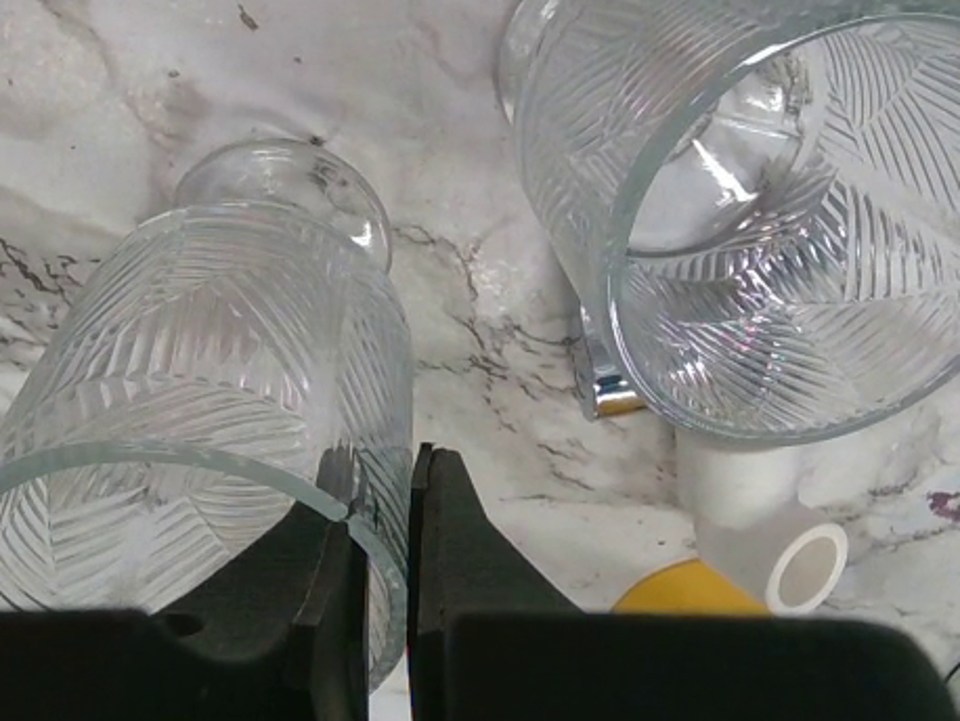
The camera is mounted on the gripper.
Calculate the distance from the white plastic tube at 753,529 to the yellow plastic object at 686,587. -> ~0.079 m
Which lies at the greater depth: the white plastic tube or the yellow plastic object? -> the yellow plastic object
